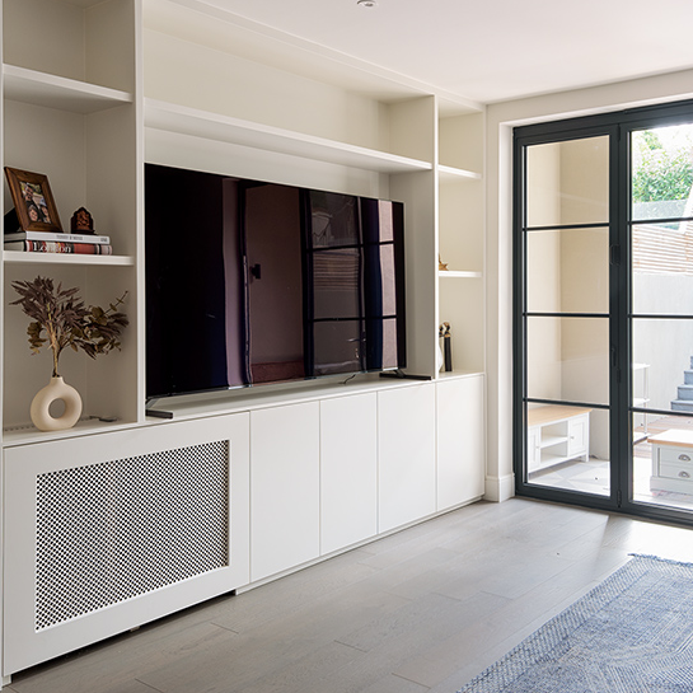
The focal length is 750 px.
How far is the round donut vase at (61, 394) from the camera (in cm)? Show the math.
Opposite edges: (56, 376), (56, 430)
Physical size ≈ 19.5 cm
Size in the image = 430 - 376 = 54 px
Distance = focal length * physical size / size in the image = 750 * 19.5 / 54 = 270.8 cm
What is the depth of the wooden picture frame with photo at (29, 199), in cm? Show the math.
Opposite edges: (4, 167), (61, 231)
Physical size ≈ 30.8 cm
Size in the image = sqrt((61 - 4)^2 + (231 - 167)^2) = 86 px
Distance = focal length * physical size / size in the image = 750 * 30.8 / 86 = 268.6 cm
